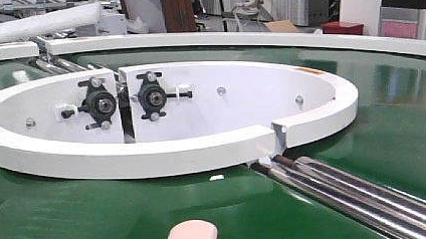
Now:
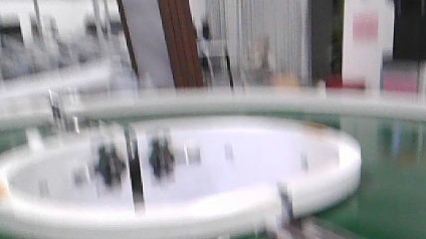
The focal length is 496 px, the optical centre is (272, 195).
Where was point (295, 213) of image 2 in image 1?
[289, 144]
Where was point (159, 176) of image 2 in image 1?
[149, 112]
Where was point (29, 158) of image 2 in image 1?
[15, 93]
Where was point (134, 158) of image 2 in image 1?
[124, 96]
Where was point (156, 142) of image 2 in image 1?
[146, 80]
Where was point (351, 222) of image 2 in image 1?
[345, 156]
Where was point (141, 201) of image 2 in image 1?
[132, 142]
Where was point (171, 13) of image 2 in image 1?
out of view
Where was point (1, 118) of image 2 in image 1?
out of view
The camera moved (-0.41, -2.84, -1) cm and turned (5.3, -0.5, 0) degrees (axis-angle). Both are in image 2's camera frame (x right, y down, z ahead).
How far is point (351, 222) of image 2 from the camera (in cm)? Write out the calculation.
In image 1: (345, 156)
Lens distortion: small
Corrected for the turn = (345, 156) rotated by (-5.3, 0.5, 0) degrees = (349, 202)
Parallax in y = 202 − 222 = -20 px
Pixels from centre = 202 − 195 = 7 px
Depth = (focal length × move down − pixels from centre × move ahead) ÷ parallax = (496 × (-2.84) − 7 × (-1)) ÷ (-20) = (-1408.64 − (-7)) ÷ (-20) = -1401.64 ÷ (-20) = 70.1 cm
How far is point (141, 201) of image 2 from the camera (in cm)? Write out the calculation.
In image 1: (132, 142)
Lens distortion: small
Corrected for the turn = (132, 142) rotated by (-5.3, 0.5, 0) degrees = (137, 188)
Parallax in y = 188 − 201 = -13 px
Pixels from centre = 188 − 195 = -7 px
Depth = (focal length × move down − pixels from centre × move ahead) ÷ parallax = (496 × (-2.84) − (-7) × (-1)) ÷ (-13) = (-1408.64 − 7) ÷ (-13) = -1415.64 ÷ (-13) = 108.9 cm
